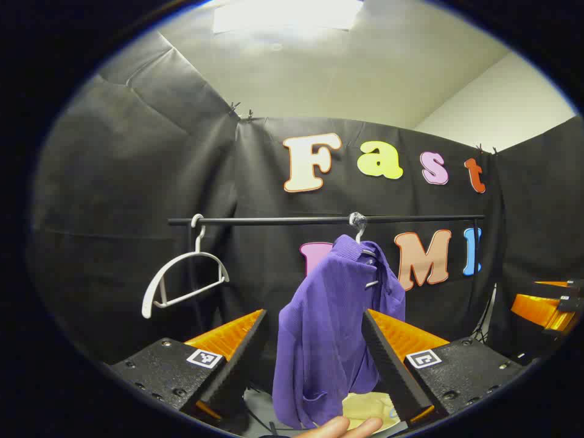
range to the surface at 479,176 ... 76.5 centimeters
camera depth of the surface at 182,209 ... 50.2 centimeters
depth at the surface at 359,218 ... 39.4 centimeters
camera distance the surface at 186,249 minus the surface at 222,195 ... -21.7 centimeters
